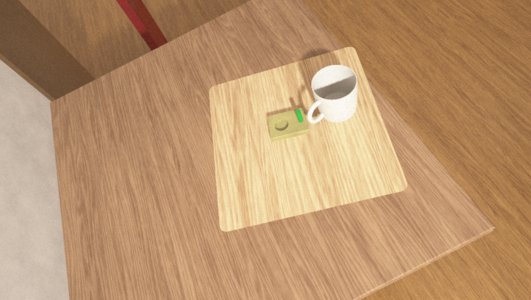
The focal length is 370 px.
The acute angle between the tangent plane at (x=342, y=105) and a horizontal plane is 89 deg.
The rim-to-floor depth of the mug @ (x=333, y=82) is 9 cm.
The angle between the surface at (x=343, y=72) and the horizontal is 89 deg.
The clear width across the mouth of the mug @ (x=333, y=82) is 9 cm.
